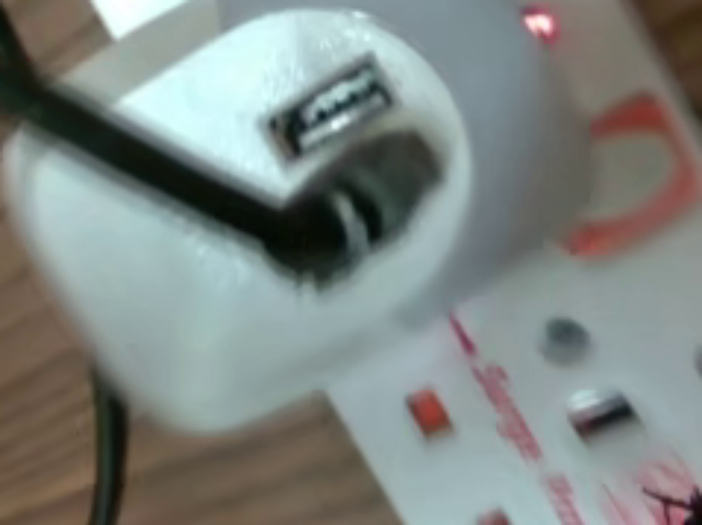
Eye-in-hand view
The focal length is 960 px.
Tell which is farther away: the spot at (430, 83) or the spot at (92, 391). The spot at (92, 391).
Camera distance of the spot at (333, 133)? About 10.4 cm.
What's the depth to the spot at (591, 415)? About 14.6 cm.
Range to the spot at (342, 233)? About 9.7 cm.
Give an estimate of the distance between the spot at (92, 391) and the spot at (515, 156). About 11.2 cm.
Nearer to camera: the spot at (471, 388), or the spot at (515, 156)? The spot at (515, 156).
